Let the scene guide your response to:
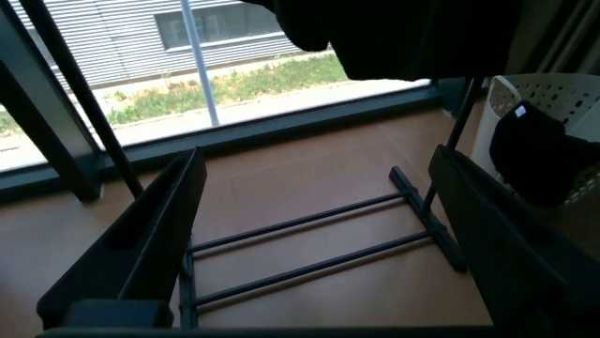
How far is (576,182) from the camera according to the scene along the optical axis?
81.9 centimetres

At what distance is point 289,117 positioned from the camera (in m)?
1.265

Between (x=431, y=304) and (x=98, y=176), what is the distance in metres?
1.150

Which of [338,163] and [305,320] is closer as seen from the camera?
[305,320]

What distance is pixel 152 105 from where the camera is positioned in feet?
3.536

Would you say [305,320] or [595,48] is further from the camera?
[595,48]

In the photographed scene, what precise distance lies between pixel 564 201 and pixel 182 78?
4.021 ft

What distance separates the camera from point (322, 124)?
126.3cm

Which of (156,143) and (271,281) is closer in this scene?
(271,281)

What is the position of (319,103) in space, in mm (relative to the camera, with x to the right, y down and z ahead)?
(97, -281, 1295)

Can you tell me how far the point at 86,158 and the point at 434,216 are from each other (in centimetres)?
116.4

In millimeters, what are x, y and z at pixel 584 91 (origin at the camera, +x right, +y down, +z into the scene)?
(930, -252, 967)

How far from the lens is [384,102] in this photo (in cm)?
131.5

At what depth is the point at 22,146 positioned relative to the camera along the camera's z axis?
1.024 m

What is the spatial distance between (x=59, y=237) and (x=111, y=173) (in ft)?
0.900

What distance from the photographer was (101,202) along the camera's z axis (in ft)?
3.429

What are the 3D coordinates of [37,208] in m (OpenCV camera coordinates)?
(-0.895, 0.136, 1.036)

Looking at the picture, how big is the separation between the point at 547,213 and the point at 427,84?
719 mm

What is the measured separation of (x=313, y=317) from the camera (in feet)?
2.433

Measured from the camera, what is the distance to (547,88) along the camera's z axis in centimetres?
97.9

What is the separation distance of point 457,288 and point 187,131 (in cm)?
102.5
